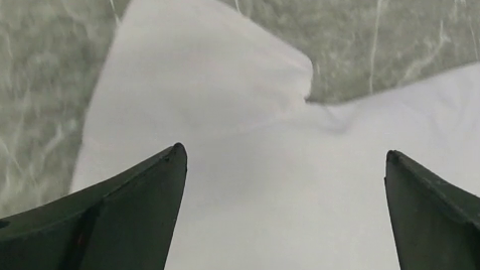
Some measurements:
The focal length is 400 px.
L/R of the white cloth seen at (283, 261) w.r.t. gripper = left
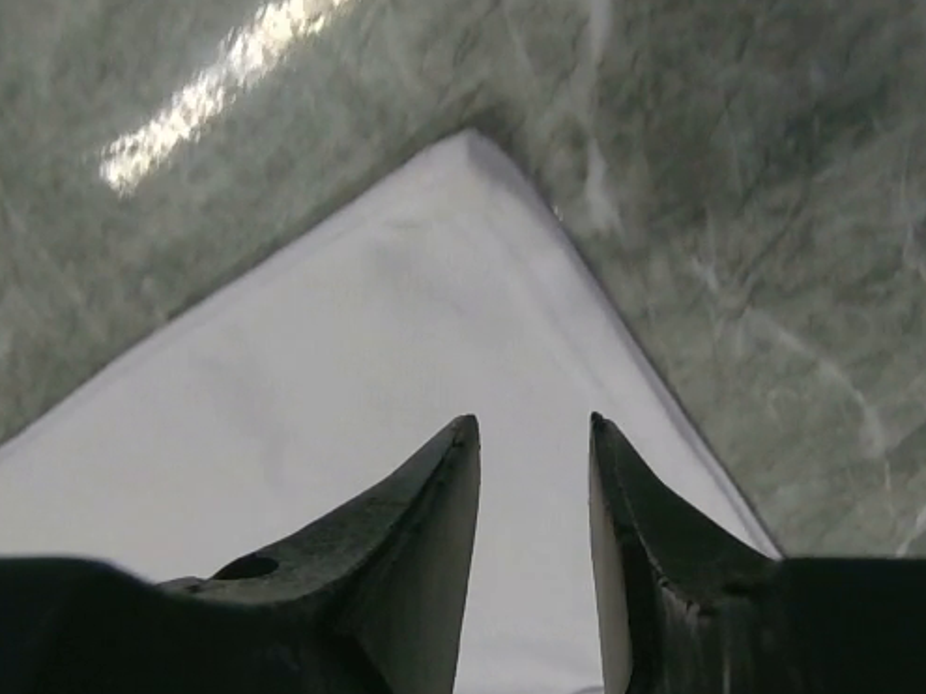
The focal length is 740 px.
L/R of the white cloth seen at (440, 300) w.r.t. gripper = left
